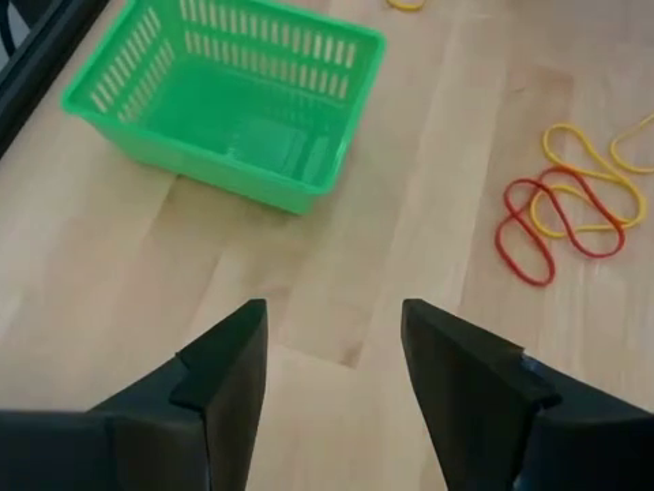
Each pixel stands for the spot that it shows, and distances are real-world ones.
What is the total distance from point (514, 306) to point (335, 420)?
0.122 meters

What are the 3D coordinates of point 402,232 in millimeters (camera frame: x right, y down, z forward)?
(46, -8, 274)

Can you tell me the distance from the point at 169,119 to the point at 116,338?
145mm

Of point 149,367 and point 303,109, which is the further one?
point 303,109

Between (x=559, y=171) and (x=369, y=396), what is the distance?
0.634 ft

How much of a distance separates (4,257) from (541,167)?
0.340 meters

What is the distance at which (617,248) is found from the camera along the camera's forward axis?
282 mm

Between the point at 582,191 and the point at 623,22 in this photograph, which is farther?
the point at 623,22

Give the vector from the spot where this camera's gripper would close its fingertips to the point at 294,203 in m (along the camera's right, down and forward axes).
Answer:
(-0.020, -0.043, 0.138)

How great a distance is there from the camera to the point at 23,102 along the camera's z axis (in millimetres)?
277

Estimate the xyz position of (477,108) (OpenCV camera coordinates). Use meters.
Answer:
(0.104, -0.095, 0.314)

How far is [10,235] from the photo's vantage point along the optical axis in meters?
0.251

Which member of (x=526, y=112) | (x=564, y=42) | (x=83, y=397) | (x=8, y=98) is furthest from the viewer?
(x=564, y=42)

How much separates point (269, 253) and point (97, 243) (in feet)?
0.338

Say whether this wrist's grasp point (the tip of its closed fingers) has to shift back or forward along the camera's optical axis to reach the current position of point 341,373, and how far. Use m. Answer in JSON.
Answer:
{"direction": "forward", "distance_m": 0.130}

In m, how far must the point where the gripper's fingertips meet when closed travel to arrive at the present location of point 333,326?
0.142

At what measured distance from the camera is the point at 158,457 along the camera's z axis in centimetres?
4.2

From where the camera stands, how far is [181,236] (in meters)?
0.260

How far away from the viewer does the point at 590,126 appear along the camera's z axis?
316 mm

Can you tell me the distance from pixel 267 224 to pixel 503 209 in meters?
0.148

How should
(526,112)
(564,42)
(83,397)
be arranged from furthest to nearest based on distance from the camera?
(564,42)
(526,112)
(83,397)

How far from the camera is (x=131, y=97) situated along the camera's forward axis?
0.880 feet

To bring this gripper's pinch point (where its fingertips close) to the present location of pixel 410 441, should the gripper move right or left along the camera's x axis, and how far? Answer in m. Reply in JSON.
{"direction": "right", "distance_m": 0.041}

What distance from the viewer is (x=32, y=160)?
0.269 meters

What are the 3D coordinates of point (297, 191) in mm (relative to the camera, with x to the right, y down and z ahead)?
(-15, -27, 221)

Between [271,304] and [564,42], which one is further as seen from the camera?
[564,42]

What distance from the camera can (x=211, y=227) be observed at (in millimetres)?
264
